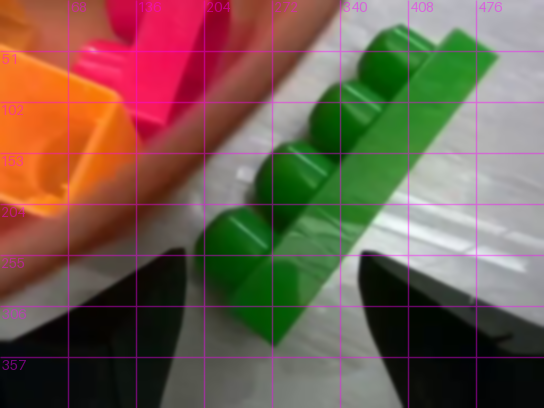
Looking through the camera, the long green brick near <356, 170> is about 12.8 centimeters away.
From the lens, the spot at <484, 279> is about 15.9 centimeters away.
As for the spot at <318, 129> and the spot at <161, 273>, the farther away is the spot at <318, 129>.
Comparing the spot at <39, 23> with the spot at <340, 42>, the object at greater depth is the spot at <340, 42>.
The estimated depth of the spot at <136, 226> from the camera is 13.8 centimeters.
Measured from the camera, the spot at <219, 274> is 12.2 centimeters away.
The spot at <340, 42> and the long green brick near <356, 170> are 7.3 centimeters apart.
